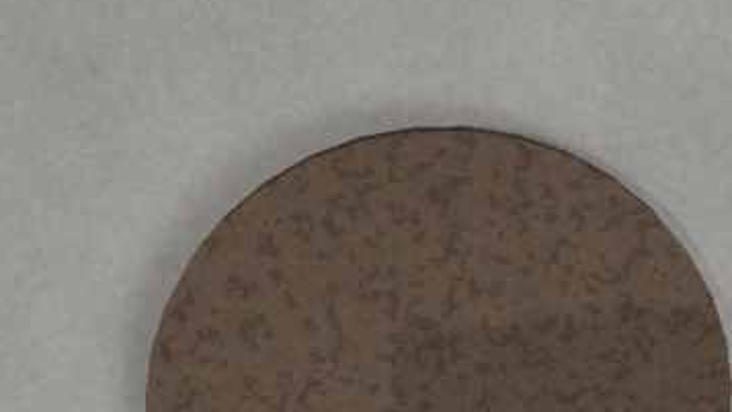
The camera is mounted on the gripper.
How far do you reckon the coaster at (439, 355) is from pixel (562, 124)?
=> 4.6 centimetres.
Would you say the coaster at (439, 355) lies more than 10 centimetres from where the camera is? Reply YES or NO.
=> YES.
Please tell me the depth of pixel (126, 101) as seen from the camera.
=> 17.1 centimetres.
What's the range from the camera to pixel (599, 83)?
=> 16.7 centimetres.
